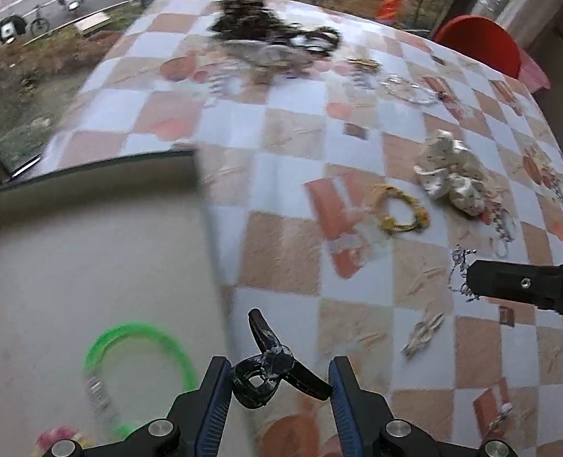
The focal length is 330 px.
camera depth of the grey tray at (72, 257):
221 millimetres.
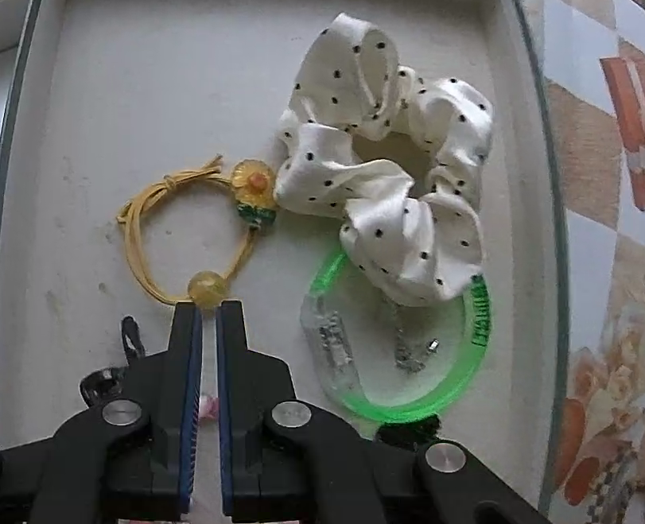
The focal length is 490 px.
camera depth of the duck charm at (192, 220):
179 millimetres.
